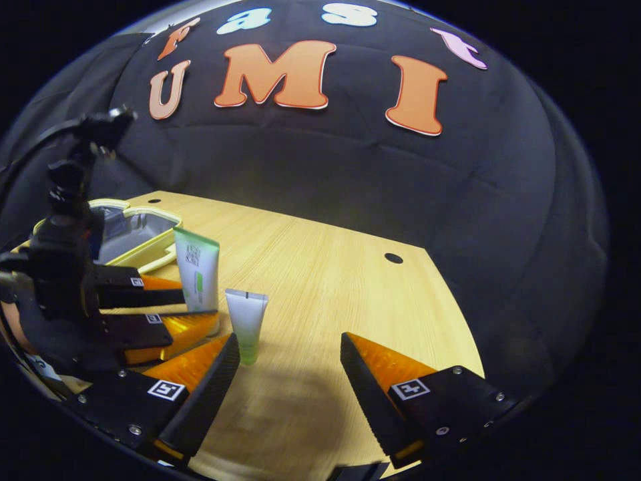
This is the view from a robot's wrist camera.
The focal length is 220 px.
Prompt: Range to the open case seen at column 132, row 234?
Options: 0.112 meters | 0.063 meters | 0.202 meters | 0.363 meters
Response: 0.363 meters

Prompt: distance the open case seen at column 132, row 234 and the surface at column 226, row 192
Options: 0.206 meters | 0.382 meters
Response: 0.382 meters

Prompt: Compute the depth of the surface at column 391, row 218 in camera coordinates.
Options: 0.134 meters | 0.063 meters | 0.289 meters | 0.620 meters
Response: 0.620 meters

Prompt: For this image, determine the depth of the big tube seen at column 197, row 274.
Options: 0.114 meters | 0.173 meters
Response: 0.173 meters

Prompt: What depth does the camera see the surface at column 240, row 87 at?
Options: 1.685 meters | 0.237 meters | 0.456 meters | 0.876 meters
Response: 0.456 meters

